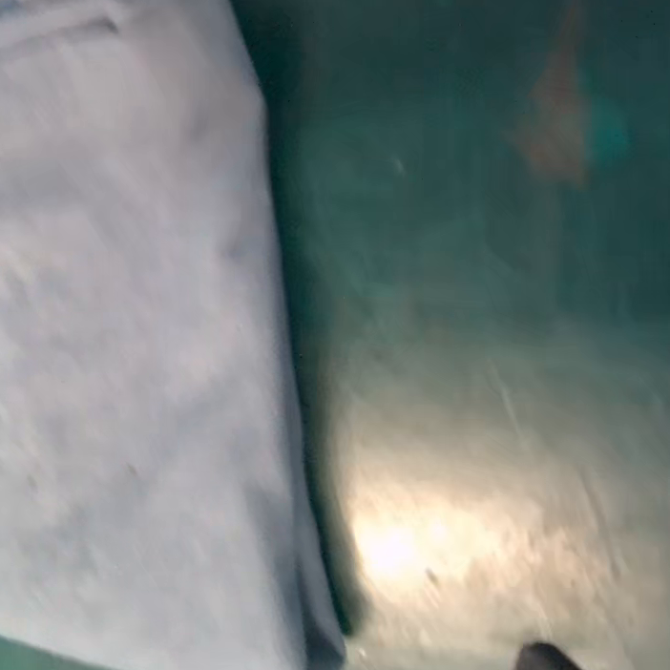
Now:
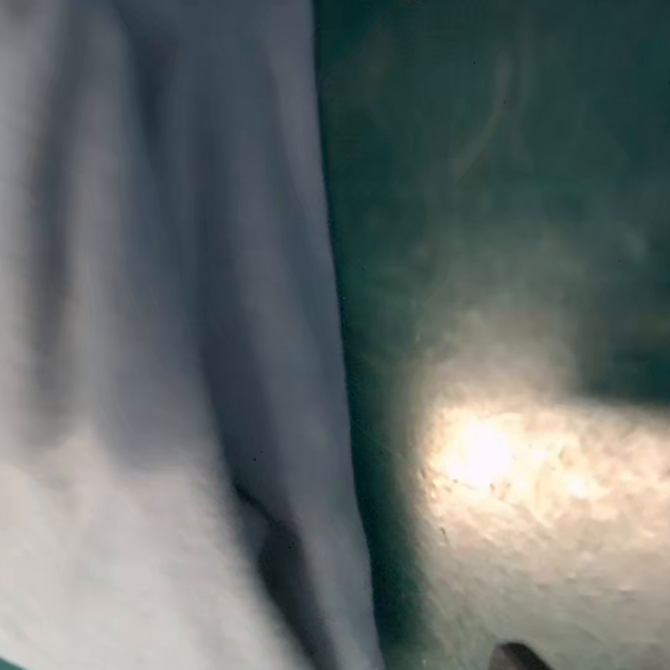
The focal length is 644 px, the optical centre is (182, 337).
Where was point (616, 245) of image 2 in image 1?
[384, 169]
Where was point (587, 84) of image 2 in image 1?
[358, 59]
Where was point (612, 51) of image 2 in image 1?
[370, 37]
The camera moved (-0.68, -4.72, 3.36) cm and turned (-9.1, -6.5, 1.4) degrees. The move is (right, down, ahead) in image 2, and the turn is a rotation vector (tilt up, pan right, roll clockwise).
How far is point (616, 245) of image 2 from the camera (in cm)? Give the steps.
In image 1: (384, 169)
Lens distortion: small, but non-square pixels can throw off triangulation
Estimated depth: about 10.2 cm
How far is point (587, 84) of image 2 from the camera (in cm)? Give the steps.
In image 1: (358, 59)
Lens distortion: small, but non-square pixels can throw off triangulation
Estimated depth: about 9.8 cm
